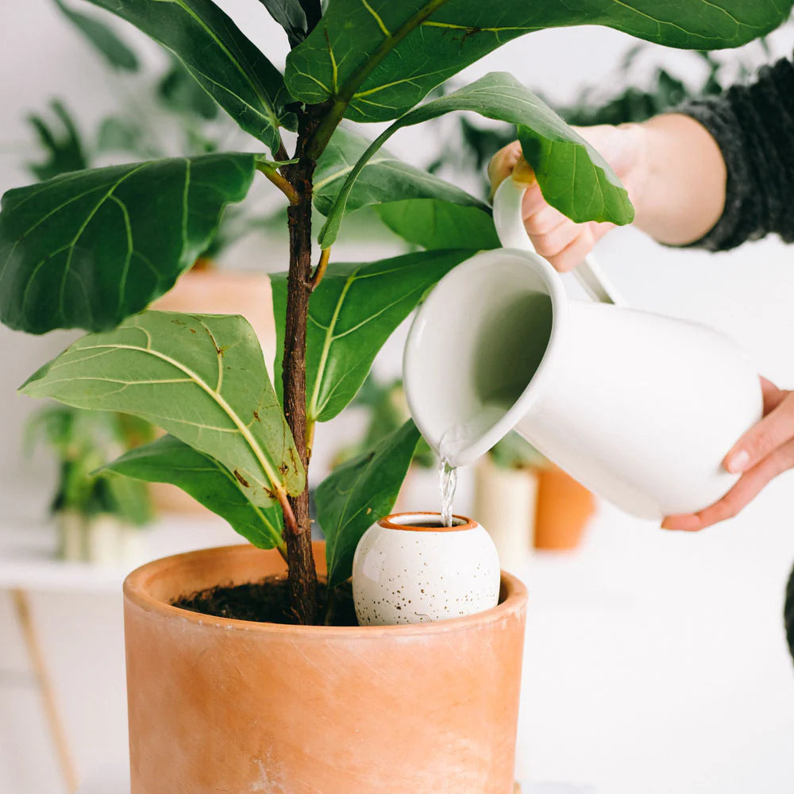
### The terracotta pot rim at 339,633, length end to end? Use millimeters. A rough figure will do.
213 mm.

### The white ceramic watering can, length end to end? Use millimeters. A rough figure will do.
213 mm.

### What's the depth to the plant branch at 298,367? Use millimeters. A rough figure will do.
721 mm.

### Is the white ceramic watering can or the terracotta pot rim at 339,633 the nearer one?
The terracotta pot rim.

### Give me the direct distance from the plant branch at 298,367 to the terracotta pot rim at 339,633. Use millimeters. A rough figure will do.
162 mm.

